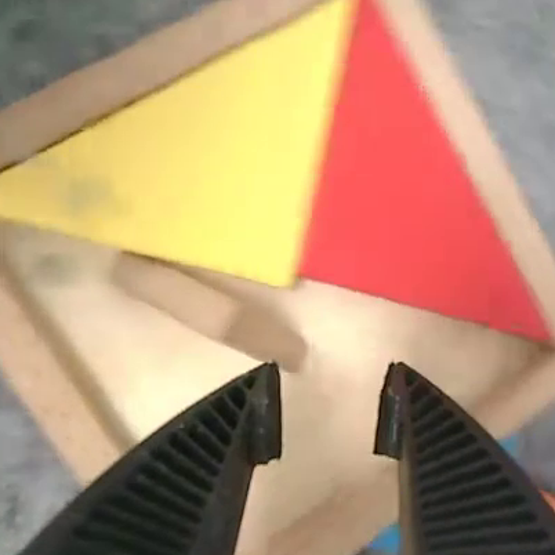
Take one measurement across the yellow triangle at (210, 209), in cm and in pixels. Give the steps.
Real span ≈ 4.3 cm
Opposite edges: (151, 96), (246, 277)
Span in pixels = √((246 − 151)² + (277 − 96)²) = 204 px
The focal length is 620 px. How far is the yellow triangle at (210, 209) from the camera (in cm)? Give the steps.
Distance = focal length × real span / span in pixels = 620 × 4.3 / 204 = 13.1 cm
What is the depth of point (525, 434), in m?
0.170
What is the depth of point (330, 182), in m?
0.142
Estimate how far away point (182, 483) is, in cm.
9.3
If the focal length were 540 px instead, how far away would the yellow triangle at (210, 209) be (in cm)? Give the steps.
Distance = focal length × real span / span in pixels = 540 × 4.3 / 204 = 11.4 cm
